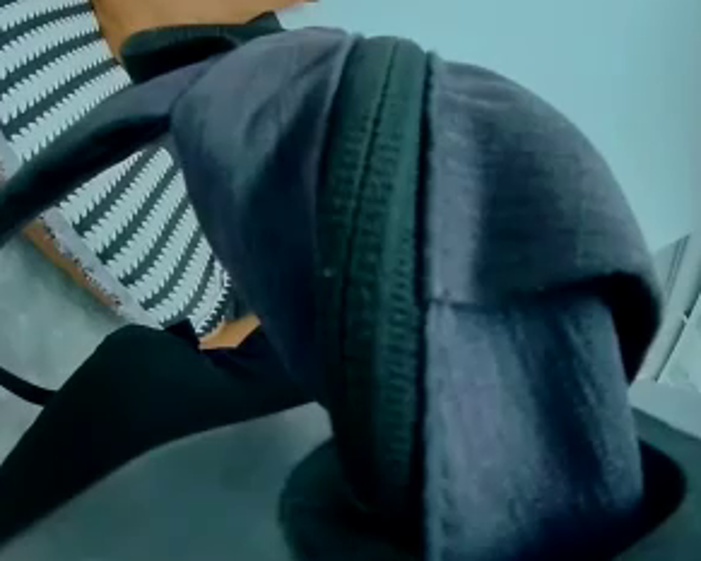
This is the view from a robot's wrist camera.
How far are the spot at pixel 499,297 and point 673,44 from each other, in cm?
176.3 cm.
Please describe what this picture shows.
A close-up of a dark bluish-grey fabric item with a dark ribbed band down its middle, with a black-and-white patterned textile behind it and a pale blue-green background.
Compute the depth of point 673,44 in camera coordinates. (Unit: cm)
87.0 cm.
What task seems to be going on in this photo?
A fabric item with a zipper-like band seems to be being handled, though the exact task isn't clear.
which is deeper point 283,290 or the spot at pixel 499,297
Point 283,290.
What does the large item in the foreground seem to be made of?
Woven fabric
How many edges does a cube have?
Twelve
